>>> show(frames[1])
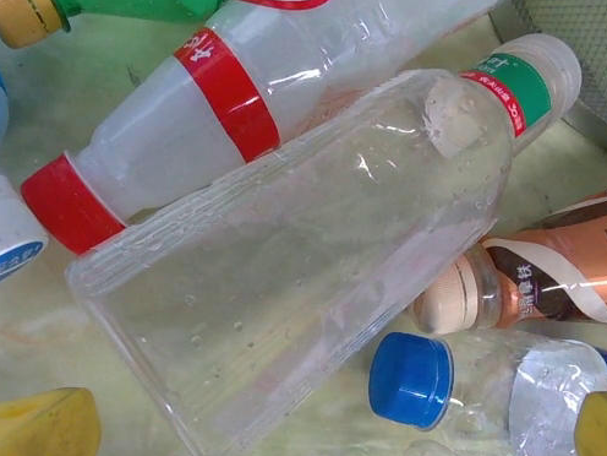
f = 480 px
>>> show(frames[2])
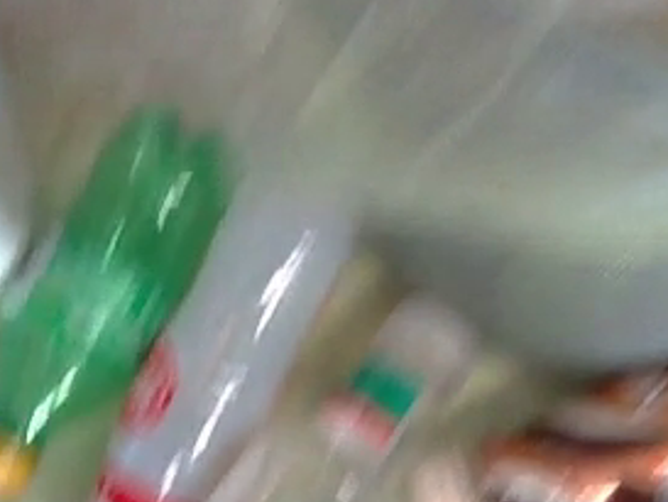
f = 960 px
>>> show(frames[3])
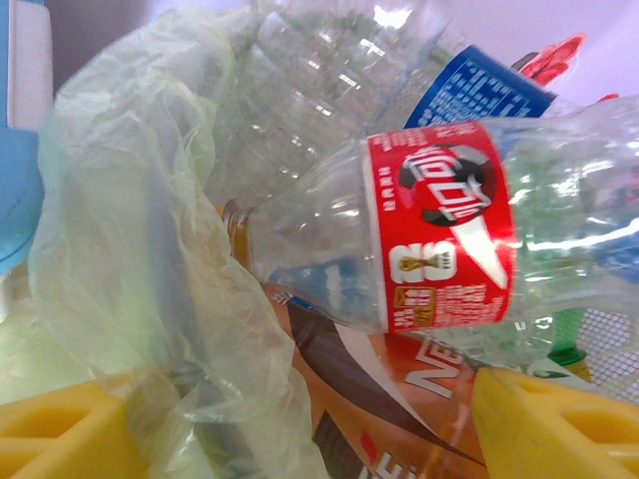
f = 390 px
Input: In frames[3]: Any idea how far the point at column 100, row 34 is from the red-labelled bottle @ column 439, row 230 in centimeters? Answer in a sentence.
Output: A string stretched from the point at column 100, row 34 to the red-labelled bottle @ column 439, row 230 would measure 40cm.
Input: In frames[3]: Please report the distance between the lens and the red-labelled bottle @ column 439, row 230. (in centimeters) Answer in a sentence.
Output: The distance from the camera to the red-labelled bottle @ column 439, row 230 comes out to 9cm.
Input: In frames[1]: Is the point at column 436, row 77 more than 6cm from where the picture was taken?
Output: Yes.
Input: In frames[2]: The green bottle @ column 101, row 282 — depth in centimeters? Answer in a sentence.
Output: The camera is separated from the green bottle @ column 101, row 282 by 37cm.
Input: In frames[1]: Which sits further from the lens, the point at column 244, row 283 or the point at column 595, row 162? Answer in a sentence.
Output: Checking the point at column 595, row 162 against the point at column 244, row 283, the farther from the camera turns out to be the point at column 595, row 162.
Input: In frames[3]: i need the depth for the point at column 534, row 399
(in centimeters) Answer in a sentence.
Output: The point at column 534, row 399 appears at a camera distance of 7cm.
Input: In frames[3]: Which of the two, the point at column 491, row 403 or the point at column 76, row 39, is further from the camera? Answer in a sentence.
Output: Seen from the camera, of the point at column 491, row 403 and the point at column 76, row 39 the further one is the point at column 76, row 39.
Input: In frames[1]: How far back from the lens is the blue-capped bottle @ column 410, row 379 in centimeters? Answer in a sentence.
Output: The blue-capped bottle @ column 410, row 379 sits 16cm from the camera.
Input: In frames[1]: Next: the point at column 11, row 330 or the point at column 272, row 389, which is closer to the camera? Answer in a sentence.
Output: Of the point at column 11, row 330 and the point at column 272, row 389, the lower depth value goes to the point at column 272, row 389.
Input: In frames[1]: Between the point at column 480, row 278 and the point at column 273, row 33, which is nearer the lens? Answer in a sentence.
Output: Of the two, the point at column 273, row 33 and the point at column 480, row 278, the one nearest the camera is the point at column 273, row 33.
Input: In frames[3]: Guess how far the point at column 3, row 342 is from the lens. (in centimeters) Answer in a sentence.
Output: The image puts the point at column 3, row 342 at a depth of 29cm.
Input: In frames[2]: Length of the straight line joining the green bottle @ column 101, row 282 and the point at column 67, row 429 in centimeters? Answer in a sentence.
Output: The direct distance between the green bottle @ column 101, row 282 and the point at column 67, row 429 works out to 7cm.
